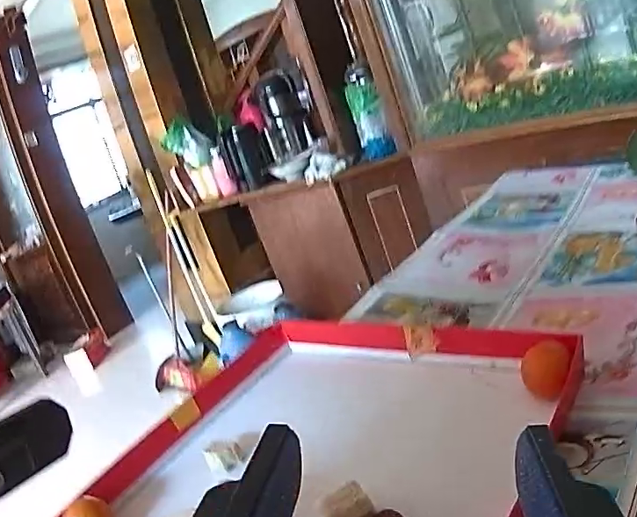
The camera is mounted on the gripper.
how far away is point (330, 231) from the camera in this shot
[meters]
About 1.7 meters.

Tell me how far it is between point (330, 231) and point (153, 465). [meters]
About 1.4 meters.

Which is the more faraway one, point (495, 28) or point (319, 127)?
Point (319, 127).

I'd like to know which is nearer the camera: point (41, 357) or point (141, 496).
Point (141, 496).

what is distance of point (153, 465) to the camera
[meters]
About 0.4 meters.

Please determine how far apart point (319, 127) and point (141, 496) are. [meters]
About 1.7 meters.

